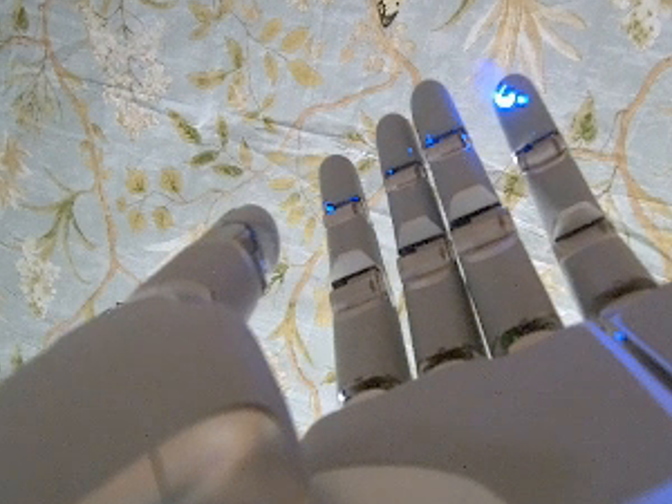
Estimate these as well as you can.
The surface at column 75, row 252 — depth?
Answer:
71.1 centimeters
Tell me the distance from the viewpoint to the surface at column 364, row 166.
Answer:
54.9 centimeters
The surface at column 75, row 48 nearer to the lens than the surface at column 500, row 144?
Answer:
no
